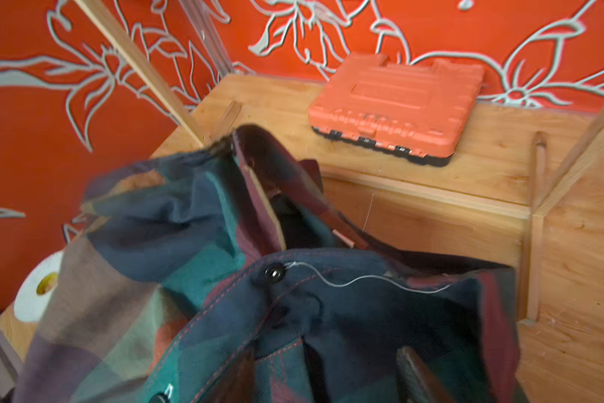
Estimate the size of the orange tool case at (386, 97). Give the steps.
Actual span ≈ 26.1 cm
Edges: (329, 81), (466, 119)
Span in the image = sqrt((466 - 329)^2 + (119 - 81)^2) = 142 px
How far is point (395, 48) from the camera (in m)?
0.50
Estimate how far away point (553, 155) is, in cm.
38.2
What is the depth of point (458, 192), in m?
0.39
